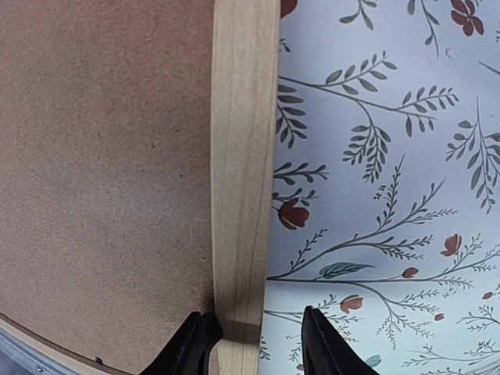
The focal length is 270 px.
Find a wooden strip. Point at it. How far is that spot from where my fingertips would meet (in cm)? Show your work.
Where the fingertips would meet: pixel (255, 322), depth ≈ 9.3 cm
Wooden strip: pixel (245, 25), depth ≈ 6.3 cm
Ahead = object depth - fingertip depth = 6.3 - 9.3 = -3.0 cm
Right of the fingertips ≈ -0.3 cm
Down from the fingertips ≈ -9.6 cm
Distance = √(ahead² + right² + down²) = √((-3.0)² + (-0.3)² + (-9.6)²) = 10.1 cm
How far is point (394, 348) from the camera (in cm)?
12.2
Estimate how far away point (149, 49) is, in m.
0.072
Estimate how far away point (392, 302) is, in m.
0.112
